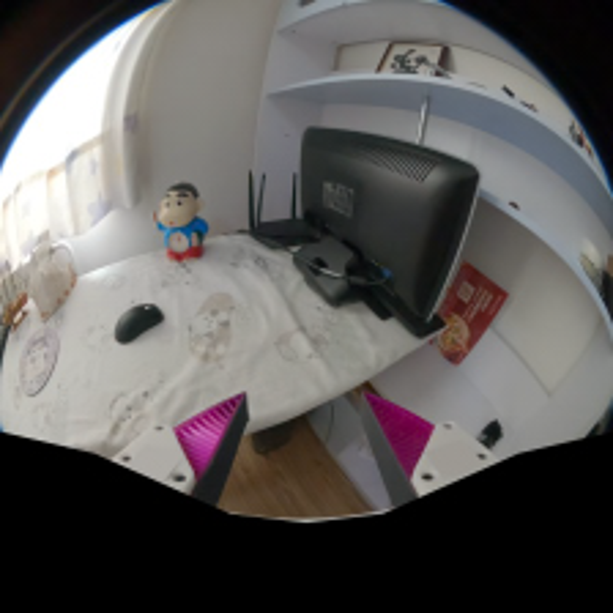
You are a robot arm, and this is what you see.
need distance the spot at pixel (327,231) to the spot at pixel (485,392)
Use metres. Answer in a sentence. My estimate is 0.761 metres.
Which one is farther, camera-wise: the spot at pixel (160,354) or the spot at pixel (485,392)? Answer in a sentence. It's the spot at pixel (485,392).
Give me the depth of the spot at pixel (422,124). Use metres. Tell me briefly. Maybe 0.337 metres.
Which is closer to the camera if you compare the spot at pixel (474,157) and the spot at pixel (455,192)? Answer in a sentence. The spot at pixel (455,192) sits closer.
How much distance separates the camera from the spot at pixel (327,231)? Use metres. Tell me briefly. Around 0.653 metres.
